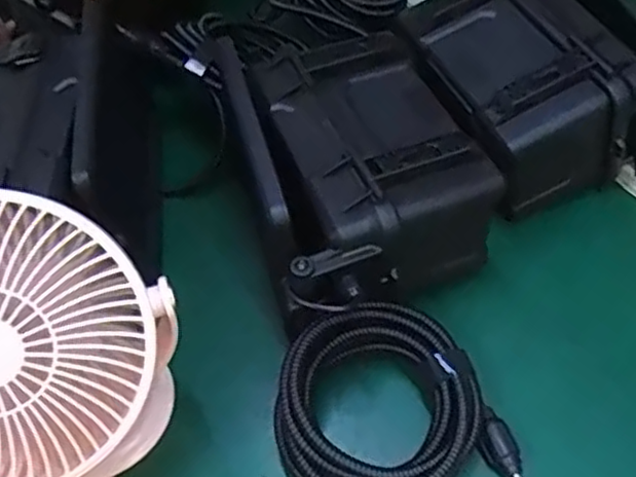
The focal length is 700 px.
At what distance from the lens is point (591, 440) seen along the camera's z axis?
1.310 ft

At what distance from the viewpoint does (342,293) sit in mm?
388

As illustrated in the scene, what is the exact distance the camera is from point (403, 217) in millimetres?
386

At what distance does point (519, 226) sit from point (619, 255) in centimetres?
7.0

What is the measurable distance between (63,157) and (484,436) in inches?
11.51

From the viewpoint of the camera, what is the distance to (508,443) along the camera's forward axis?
15.35 inches

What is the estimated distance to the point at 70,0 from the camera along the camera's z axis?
0.518m

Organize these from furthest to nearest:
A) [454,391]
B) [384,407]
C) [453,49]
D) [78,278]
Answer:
[453,49] → [384,407] → [454,391] → [78,278]

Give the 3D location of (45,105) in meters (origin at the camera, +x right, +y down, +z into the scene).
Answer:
(-0.168, -0.082, 0.444)

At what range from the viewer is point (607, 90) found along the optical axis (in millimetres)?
430

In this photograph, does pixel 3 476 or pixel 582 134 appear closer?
pixel 3 476

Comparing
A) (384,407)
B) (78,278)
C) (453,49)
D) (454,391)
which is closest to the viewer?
(78,278)

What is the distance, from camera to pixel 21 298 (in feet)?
1.102

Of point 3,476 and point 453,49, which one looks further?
point 453,49

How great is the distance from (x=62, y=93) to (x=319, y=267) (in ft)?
0.672

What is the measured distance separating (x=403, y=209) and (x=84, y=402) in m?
0.191

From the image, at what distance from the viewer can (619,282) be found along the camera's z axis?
0.461 meters

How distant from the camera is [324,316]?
398mm

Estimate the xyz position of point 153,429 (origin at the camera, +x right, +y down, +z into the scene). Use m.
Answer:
(-0.097, 0.113, 0.420)

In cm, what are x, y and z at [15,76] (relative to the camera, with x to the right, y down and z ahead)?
(-19.6, -10.5, 46.7)

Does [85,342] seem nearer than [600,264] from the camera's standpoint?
Yes

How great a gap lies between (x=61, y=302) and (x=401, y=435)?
0.217m

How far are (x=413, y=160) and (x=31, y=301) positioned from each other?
21.2 centimetres
